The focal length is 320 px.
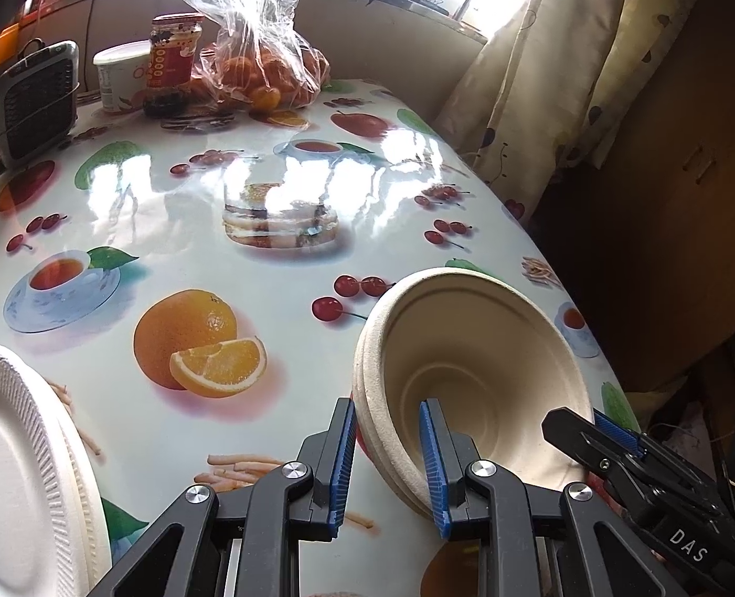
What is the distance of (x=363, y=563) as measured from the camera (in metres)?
0.121

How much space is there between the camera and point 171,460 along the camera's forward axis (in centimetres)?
12.2

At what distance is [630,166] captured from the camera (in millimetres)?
647

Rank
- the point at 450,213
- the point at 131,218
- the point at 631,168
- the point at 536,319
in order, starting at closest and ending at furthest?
1. the point at 536,319
2. the point at 131,218
3. the point at 450,213
4. the point at 631,168

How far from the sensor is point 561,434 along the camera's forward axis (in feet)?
0.399

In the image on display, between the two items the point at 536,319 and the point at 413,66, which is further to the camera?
the point at 413,66

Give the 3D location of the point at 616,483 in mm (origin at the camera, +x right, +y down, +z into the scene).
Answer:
(103, 75, 87)

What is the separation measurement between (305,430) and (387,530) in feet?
0.228

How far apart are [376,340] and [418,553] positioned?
122 mm

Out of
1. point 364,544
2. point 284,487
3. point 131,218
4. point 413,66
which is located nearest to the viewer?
point 284,487

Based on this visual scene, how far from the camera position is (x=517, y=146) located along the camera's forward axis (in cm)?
50.0

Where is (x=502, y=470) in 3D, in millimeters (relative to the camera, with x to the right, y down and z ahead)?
(35, 45, 71)

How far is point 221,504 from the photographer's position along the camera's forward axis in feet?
0.210

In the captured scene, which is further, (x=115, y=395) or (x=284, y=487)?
(x=115, y=395)

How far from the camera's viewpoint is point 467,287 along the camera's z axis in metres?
0.164

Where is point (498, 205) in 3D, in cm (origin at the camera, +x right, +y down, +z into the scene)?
(16.3, -12.1, 37.4)

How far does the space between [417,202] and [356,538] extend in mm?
300

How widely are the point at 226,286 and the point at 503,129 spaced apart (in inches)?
21.23

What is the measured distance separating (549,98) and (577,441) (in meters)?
0.573

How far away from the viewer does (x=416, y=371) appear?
16.6 centimetres

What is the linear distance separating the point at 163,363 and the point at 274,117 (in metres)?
0.338

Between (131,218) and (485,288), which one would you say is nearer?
(485,288)

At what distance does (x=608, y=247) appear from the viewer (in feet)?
2.439
